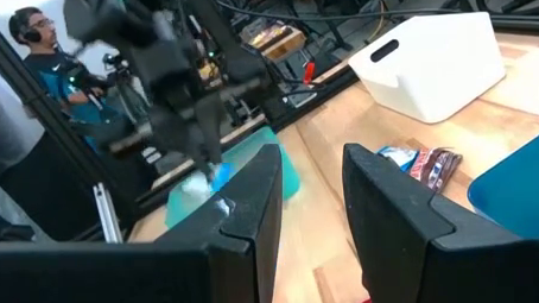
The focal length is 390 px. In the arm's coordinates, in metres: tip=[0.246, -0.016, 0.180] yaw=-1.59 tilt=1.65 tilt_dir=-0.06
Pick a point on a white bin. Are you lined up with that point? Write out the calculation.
White bin: at (430, 65)
Going straight down, the gripper lands: below the picture
Error right in the picture ≈ 0.114 m
Error up in the picture ≈ 0.342 m
Picture right, in the arm's axes = (cos(yaw), sin(yaw)) = (cos(-1.59), sin(-1.59)) = (-0.019, -1.000)
Picture up, in the arm's axes = (-sin(yaw), cos(yaw)) = (1.000, -0.019)
Move = error right · picture right + error up · picture up = 0.114 · (-0.019, -1.000) + 0.342 · (1.000, -0.019) = (0.340, -0.120) m
Target = tip + move = (0.246, -0.016) + (0.340, -0.120) = (0.586, -0.136) m
Distance to move = √(0.340² + (-0.120)²) = 0.361 m
Lined up (within 0.02 m)? 0.361 ≥ 0.02, so no
